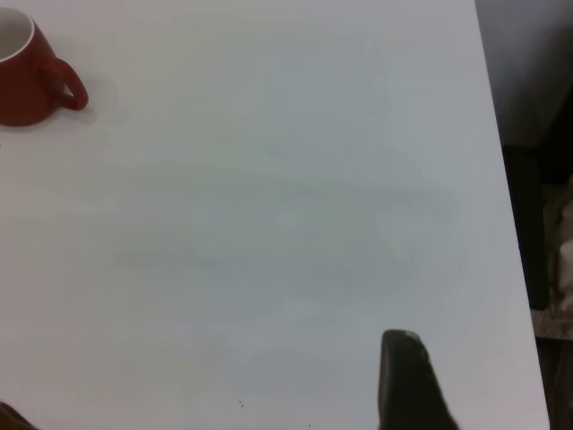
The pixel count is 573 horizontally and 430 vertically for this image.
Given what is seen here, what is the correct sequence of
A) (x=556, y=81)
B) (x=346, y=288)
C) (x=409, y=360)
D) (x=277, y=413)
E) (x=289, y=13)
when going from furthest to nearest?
(x=556, y=81) > (x=289, y=13) > (x=346, y=288) > (x=277, y=413) > (x=409, y=360)

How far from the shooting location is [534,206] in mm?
802

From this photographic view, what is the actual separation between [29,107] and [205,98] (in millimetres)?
169

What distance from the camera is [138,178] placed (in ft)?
1.716

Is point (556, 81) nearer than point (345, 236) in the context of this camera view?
No

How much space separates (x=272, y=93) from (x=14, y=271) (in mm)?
304

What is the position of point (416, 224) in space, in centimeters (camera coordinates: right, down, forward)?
(12.7, 0.4, 51.3)

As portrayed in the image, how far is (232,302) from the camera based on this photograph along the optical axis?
18.42 inches

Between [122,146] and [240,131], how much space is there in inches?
4.63

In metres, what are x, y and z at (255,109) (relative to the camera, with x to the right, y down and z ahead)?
(-0.027, -0.115, 0.570)

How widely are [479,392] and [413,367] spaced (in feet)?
1.244

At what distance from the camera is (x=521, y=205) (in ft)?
2.633

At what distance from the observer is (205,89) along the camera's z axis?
58.0 cm

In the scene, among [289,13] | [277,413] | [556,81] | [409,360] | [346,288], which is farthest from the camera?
[556,81]

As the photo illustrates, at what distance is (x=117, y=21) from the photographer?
623 mm

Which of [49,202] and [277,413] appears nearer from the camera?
[277,413]

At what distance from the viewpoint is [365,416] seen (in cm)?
42.9

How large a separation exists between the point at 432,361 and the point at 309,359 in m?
0.102

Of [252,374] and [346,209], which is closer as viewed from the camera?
[252,374]

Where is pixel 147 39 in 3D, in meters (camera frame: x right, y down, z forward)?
(-0.149, -0.200, 0.611)

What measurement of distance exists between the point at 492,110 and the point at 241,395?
0.393 meters

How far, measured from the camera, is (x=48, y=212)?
0.501 meters

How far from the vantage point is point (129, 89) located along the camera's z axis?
57.6cm
